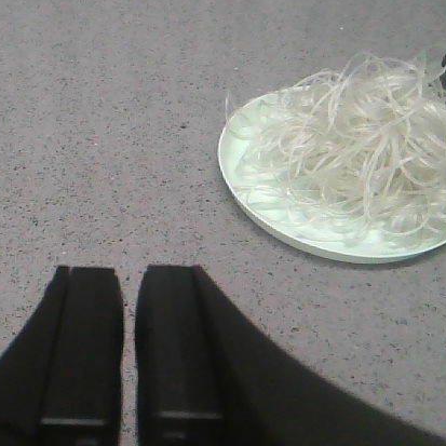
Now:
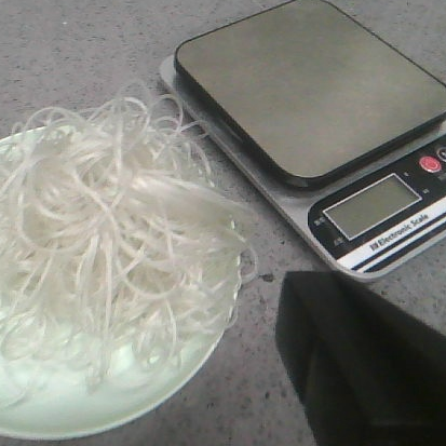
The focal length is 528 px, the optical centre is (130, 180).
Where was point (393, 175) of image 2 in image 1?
out of view
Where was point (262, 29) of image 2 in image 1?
out of view
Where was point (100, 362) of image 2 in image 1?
[360, 229]
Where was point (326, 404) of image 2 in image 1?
on the gripper
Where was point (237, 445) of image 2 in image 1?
out of view
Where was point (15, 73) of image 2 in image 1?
[301, 54]
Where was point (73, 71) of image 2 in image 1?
[348, 60]
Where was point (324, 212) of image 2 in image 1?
out of view
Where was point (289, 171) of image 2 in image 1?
out of view
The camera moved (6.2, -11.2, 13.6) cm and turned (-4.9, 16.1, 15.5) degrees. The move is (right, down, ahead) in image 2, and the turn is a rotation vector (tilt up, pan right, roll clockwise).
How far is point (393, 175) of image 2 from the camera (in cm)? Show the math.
In image 1: out of view, so can't triangulate
Depth by eye: about 30.6 cm
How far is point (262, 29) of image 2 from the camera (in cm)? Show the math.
In image 1: out of view, so can't triangulate
Depth by eye: about 37.4 cm
